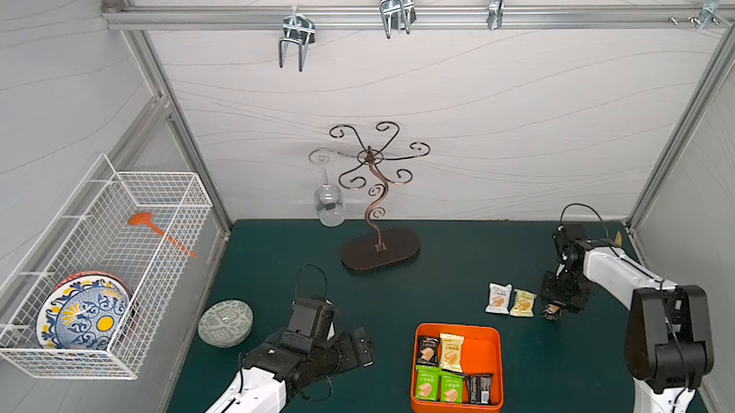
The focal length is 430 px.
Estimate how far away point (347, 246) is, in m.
1.158
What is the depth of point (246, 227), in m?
1.241
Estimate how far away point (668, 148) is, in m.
1.072
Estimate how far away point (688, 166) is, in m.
1.045
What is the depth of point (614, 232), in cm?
121.4
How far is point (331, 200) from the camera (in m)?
0.971
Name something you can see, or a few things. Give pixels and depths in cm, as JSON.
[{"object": "brown metal glass stand", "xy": [398, 248], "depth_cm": 116.2}]
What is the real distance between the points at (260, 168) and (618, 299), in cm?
89.1
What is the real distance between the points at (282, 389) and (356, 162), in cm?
51.8
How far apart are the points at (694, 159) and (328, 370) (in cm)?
96.1
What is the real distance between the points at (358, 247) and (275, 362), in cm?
60.3
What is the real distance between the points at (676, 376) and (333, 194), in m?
0.728
